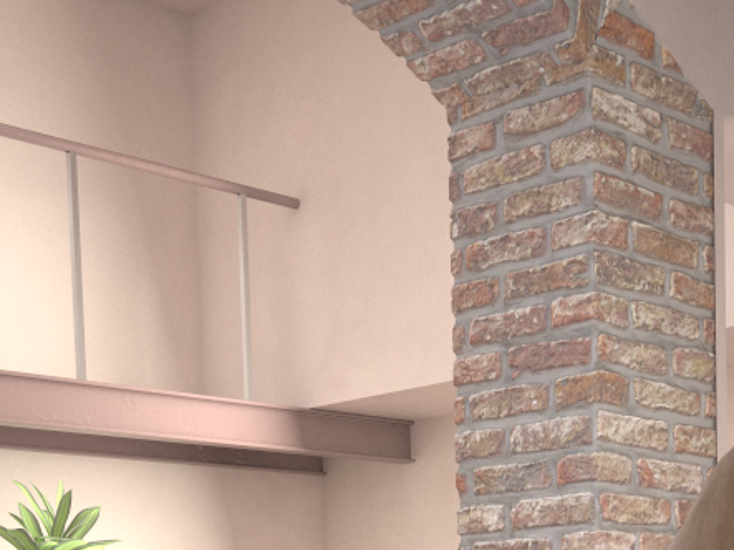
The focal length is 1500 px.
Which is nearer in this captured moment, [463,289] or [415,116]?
[463,289]

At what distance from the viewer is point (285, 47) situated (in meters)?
7.81

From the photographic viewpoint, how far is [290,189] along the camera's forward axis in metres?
7.65

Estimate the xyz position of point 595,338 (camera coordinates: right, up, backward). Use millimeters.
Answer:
(452, -117, -3078)

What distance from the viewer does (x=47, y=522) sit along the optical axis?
6447 millimetres

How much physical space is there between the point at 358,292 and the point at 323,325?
272mm

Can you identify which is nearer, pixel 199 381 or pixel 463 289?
pixel 463 289

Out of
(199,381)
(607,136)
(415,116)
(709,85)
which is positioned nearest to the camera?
(607,136)

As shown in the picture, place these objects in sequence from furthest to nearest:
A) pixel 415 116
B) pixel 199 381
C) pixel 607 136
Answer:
pixel 199 381, pixel 415 116, pixel 607 136

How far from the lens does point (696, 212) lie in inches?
132

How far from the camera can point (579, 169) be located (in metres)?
3.17

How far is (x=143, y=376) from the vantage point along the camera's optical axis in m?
7.77

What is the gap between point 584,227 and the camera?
10.3ft

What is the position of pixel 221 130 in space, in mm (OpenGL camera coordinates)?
(-706, 663, -8122)

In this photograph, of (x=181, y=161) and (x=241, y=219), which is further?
(x=181, y=161)

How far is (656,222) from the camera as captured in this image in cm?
328

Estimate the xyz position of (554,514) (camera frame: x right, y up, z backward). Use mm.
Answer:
(376, -463, -3067)

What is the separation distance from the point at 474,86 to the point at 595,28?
0.29 meters

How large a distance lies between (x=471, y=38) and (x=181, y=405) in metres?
3.89

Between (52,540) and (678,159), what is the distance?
152 inches

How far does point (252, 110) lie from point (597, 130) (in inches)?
193

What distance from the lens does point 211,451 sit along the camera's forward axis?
307 inches

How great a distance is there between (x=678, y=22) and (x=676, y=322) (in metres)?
0.61
